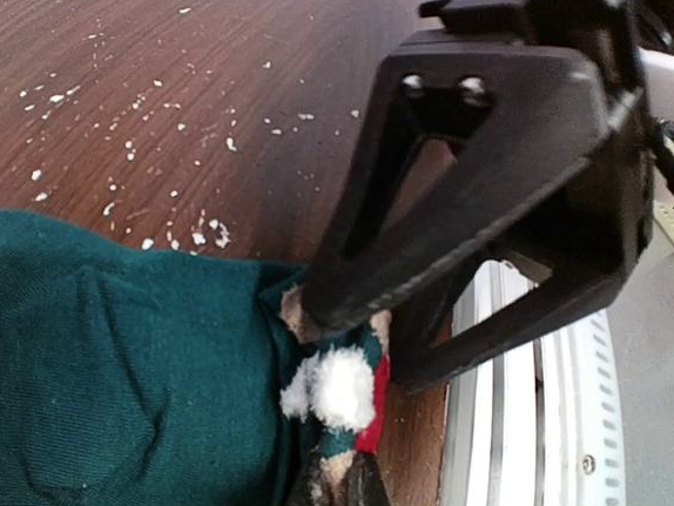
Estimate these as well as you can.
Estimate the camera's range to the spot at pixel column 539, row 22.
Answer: 7.2 centimeters
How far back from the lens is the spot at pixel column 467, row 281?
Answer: 13.0 centimeters
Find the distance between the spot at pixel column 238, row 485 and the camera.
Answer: 8.6 centimeters
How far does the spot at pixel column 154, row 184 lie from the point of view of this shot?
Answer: 12.3 centimeters
